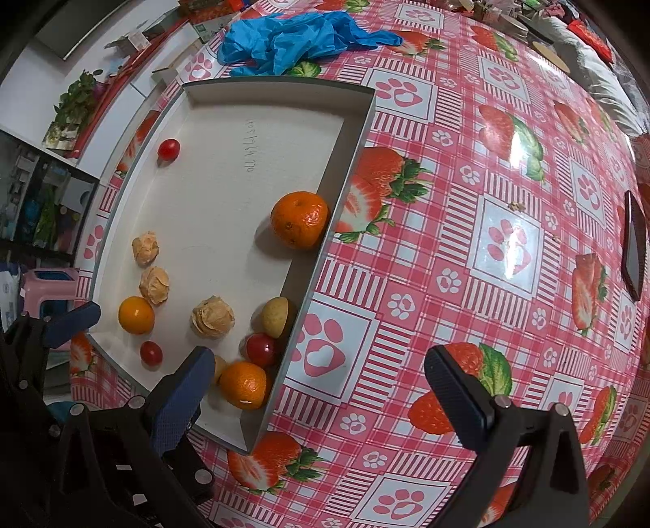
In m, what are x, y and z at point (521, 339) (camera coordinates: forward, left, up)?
(0.152, -0.166, -0.051)

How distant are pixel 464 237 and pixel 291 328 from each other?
0.145m

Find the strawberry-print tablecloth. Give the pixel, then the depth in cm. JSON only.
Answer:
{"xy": [487, 227], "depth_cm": 16.6}

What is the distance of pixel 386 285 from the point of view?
0.568 ft

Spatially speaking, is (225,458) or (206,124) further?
(206,124)

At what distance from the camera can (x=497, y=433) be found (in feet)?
0.146

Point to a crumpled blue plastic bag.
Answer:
(296, 36)

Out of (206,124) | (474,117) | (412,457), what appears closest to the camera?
(412,457)

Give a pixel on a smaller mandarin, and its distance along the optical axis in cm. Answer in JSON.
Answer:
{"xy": [243, 385], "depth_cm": 14.5}

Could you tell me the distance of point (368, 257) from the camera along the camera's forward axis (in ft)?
0.582

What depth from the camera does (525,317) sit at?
15.3 cm

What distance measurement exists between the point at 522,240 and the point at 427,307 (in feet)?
0.357

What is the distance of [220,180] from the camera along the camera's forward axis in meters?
0.197

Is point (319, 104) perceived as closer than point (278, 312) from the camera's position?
No

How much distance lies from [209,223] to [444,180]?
199 mm

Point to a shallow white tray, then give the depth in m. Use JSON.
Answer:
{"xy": [211, 106], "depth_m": 0.211}

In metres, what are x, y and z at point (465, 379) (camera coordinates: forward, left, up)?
(0.070, -0.050, -0.035)

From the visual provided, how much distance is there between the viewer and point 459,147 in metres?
0.175

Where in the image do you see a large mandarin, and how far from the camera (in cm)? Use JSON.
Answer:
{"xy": [299, 219], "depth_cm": 14.8}

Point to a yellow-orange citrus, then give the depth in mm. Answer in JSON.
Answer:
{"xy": [135, 314], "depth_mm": 168}

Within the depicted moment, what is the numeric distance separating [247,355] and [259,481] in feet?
0.436

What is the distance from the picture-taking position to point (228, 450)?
6.94 inches

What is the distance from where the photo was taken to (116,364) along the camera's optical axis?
165 millimetres
